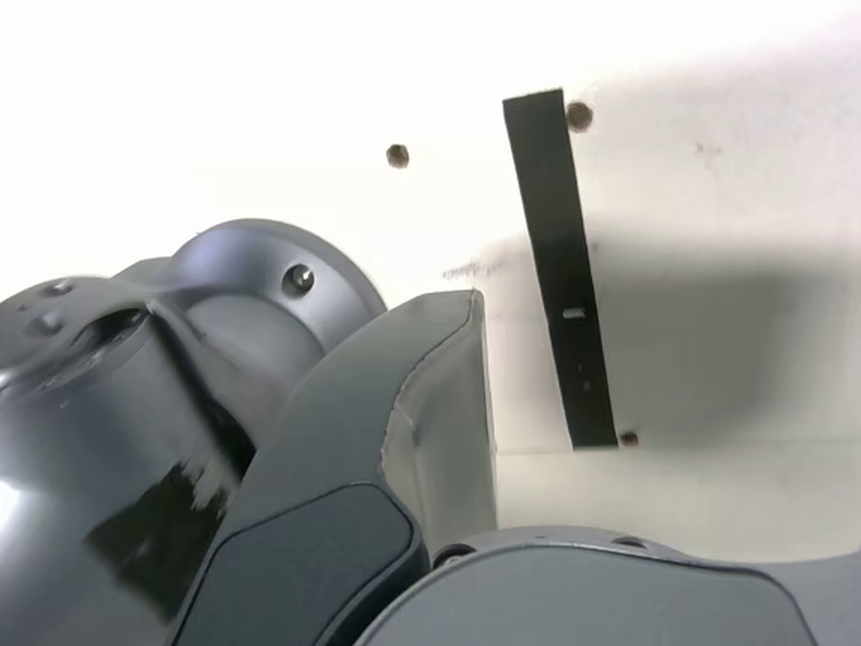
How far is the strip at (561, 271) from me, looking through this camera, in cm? About 22.0 cm from the camera.
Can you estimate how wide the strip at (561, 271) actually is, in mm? It measures about 20 mm.
